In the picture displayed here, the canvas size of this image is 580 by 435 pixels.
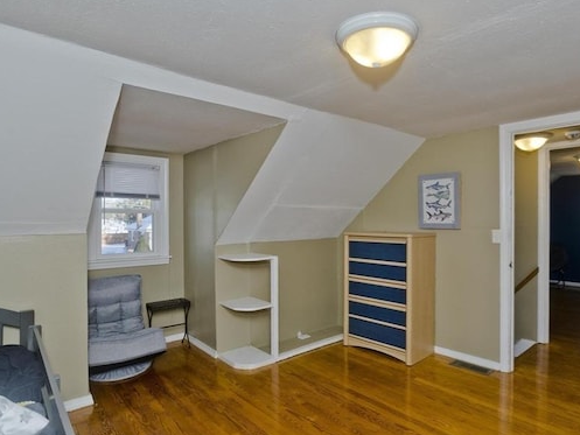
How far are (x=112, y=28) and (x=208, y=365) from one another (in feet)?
9.08

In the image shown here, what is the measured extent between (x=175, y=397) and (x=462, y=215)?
2.85 metres

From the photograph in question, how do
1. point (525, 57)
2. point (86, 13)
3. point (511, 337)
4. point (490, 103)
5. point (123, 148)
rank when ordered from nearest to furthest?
1. point (86, 13)
2. point (525, 57)
3. point (490, 103)
4. point (511, 337)
5. point (123, 148)

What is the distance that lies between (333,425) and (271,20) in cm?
233

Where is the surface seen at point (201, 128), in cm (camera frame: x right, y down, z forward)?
(-69, -70, 306)

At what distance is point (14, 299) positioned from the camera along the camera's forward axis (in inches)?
100

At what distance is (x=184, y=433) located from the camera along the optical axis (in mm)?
2385

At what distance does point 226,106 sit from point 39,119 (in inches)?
39.8

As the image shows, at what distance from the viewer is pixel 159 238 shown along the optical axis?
4088mm

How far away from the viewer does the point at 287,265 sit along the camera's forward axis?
406 centimetres

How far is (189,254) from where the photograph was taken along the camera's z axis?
4070 mm

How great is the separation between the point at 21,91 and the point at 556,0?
2.33 meters

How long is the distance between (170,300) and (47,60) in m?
2.75

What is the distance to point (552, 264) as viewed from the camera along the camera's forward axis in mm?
6412

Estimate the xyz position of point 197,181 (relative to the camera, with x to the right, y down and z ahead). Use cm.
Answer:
(-93, -37, 392)

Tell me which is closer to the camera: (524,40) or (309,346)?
(524,40)

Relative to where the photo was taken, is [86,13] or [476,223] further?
[476,223]

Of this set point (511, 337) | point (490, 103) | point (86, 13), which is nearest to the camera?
point (86, 13)

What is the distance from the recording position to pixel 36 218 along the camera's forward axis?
2.53m

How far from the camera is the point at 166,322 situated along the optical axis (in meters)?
4.09

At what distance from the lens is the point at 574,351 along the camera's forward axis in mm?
3547

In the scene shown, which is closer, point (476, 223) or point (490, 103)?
point (490, 103)

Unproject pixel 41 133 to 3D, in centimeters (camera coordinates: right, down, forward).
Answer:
(-131, -44, 210)
